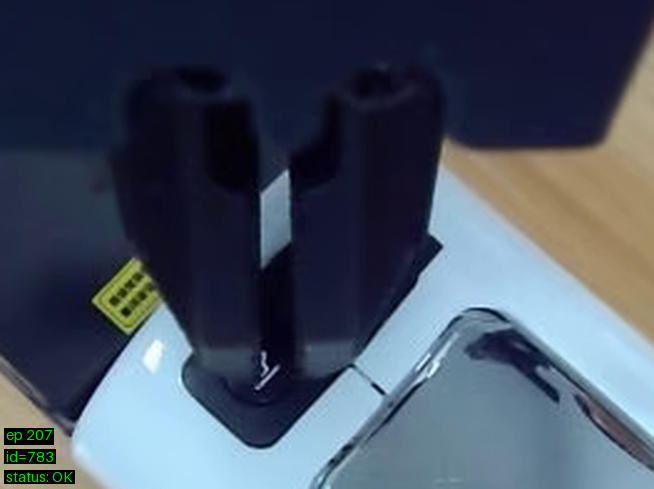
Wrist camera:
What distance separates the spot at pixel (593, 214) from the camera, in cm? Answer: 36.3 centimeters
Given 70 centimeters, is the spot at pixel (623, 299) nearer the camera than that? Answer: Yes
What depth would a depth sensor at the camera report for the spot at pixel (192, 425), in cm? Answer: 12.2 centimeters
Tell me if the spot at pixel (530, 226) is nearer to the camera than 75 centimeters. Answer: Yes
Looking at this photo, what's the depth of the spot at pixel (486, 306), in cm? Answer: 12.9 centimeters
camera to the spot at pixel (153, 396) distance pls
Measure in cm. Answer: 12.4 centimeters
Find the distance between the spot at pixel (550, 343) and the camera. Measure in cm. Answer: 13.0 centimeters
